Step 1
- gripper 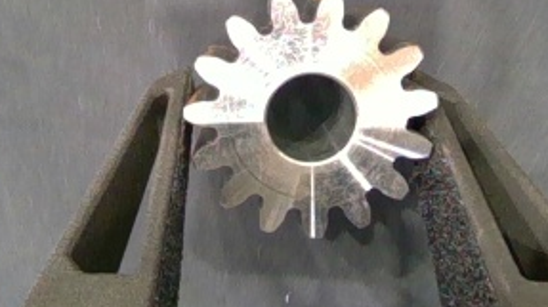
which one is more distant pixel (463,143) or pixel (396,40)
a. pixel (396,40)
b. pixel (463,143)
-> a
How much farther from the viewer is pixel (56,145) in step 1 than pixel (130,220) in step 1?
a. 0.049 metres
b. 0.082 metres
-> a
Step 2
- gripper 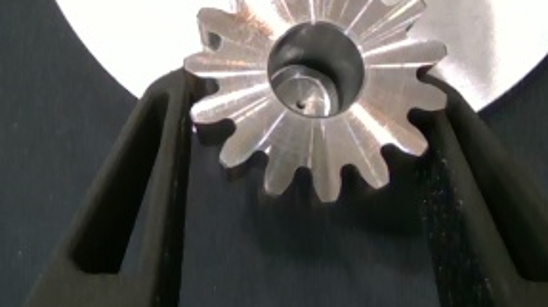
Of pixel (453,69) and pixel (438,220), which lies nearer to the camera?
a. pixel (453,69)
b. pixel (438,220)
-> b
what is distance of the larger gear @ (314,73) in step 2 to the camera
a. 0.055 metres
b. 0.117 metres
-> b
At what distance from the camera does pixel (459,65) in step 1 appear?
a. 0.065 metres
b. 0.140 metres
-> b
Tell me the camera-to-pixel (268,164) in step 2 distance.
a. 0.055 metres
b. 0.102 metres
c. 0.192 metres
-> b
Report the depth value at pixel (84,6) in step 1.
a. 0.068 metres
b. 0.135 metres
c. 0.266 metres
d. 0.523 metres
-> b
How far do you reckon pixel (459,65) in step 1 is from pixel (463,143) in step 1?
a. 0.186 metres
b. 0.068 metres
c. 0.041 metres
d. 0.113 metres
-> c
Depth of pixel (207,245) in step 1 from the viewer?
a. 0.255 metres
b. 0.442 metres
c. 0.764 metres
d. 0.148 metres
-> d
